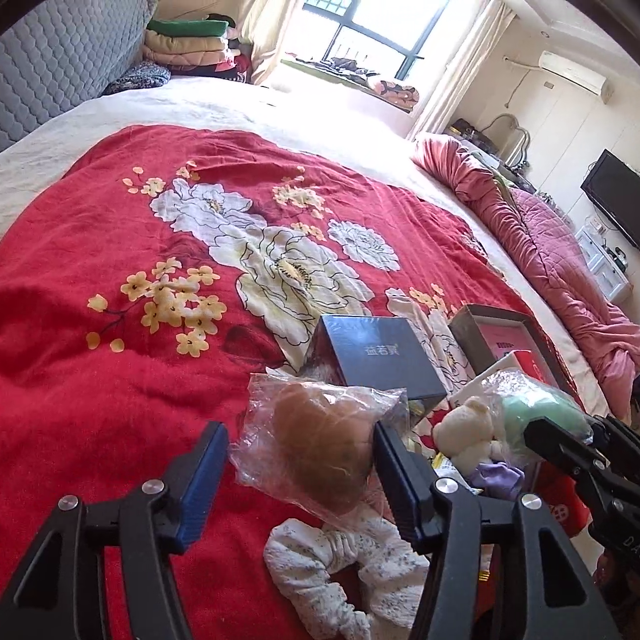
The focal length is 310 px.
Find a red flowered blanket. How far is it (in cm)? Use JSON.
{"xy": [184, 261], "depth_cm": 26.0}
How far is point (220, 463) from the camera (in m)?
0.104
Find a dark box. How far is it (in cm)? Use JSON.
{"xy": [377, 353], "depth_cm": 19.4}
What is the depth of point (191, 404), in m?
0.188
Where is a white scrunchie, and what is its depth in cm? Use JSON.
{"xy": [302, 555], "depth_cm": 14.4}
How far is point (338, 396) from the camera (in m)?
0.109
